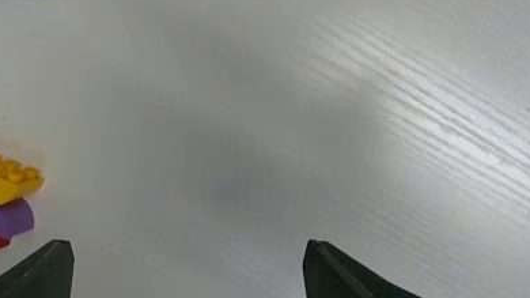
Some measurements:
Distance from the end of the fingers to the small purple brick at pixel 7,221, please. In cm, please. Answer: 23.2 centimeters
